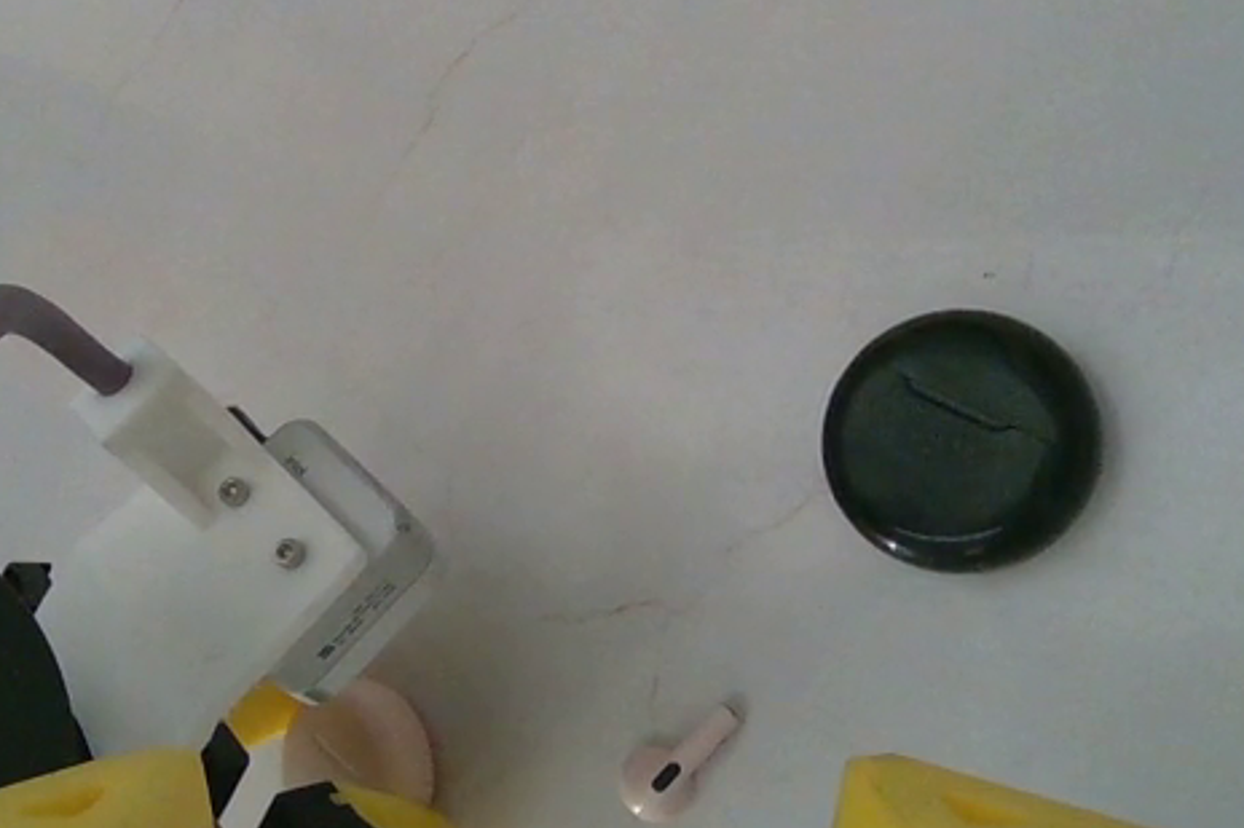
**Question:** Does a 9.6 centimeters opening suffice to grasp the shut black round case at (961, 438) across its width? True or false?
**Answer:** true

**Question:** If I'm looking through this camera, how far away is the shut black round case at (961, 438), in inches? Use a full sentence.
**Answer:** The shut black round case at (961, 438) sits 7.4 inches from the camera.

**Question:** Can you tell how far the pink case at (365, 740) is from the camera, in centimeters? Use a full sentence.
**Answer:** Along the camera's viewing axis, the pink case at (365, 740) is 27.7 centimeters out.

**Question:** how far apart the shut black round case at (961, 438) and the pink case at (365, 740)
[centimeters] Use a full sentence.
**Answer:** The distance from the shut black round case at (961, 438) to the pink case at (365, 740) is 16.8 centimeters.

